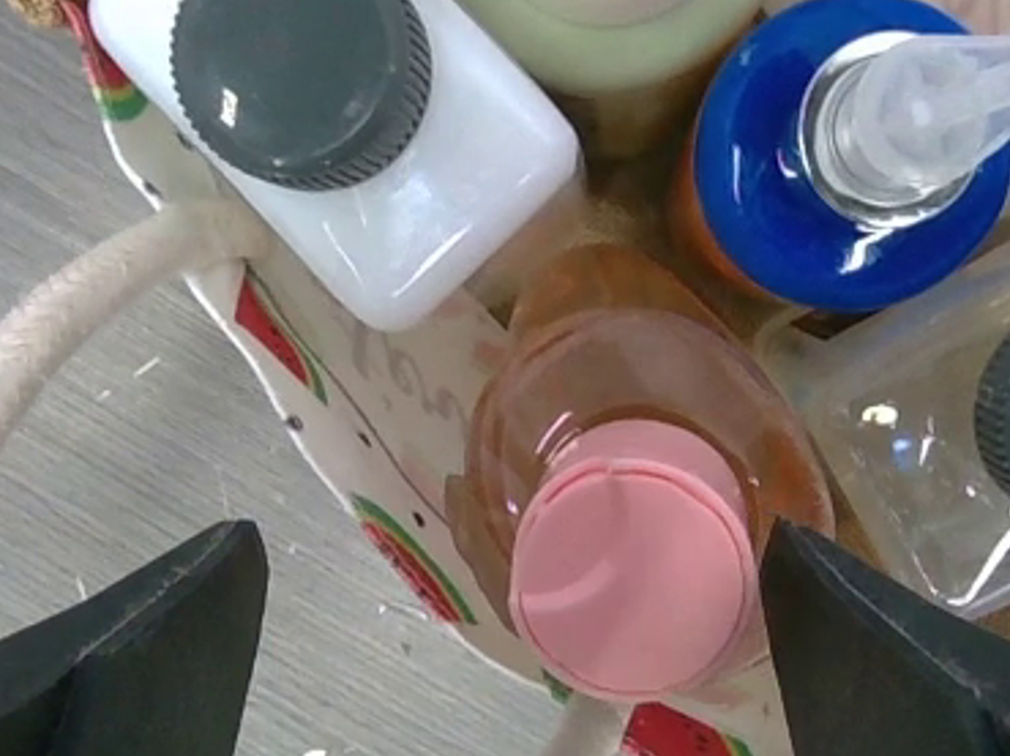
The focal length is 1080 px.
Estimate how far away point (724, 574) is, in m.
0.13
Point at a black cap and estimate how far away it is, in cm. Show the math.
Pixel: (301, 50)
Opposite edges: (173, 58), (429, 58)
Size in pixels = 429 − 173 = 256 px
Physical size ≈ 3.6 cm
Distance = focal length × physical size / size in pixels = 1080 × 3.6 / 256 = 15.2 cm
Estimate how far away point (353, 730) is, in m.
0.35
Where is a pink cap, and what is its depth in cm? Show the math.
Pixel: (634, 571)
Opposite edges: (624, 421), (640, 699)
Size in pixels = √((640 − 624)² + (699 − 421)²) = 278 px
Physical size ≈ 3.5 cm
Distance = focal length × physical size / size in pixels = 1080 × 3.5 / 278 = 13.6 cm
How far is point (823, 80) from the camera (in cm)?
15.8
